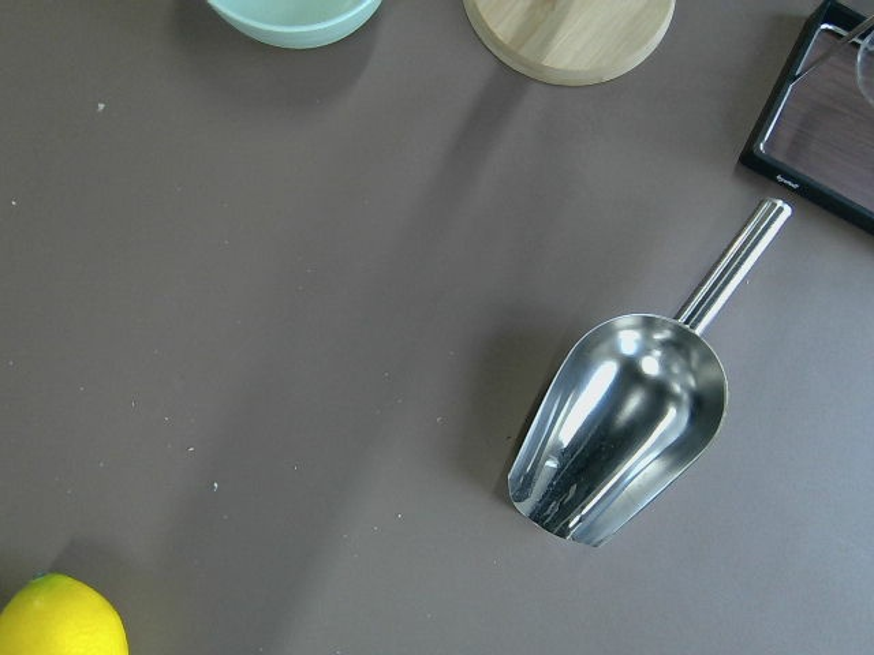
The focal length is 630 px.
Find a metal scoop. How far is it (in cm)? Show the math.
Pixel: (632, 408)
Endpoints: (538, 523), (790, 209)
Apparent size = sqrt((790 - 538)^2 + (523 - 209)^2) = 403 px
Real size ≈ 23.8 cm
Depth = focal length * real size / apparent size = 630 * 23.8 / 403 = 37.2 cm
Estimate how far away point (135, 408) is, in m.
0.389
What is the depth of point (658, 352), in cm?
37.9
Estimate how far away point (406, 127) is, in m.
0.423
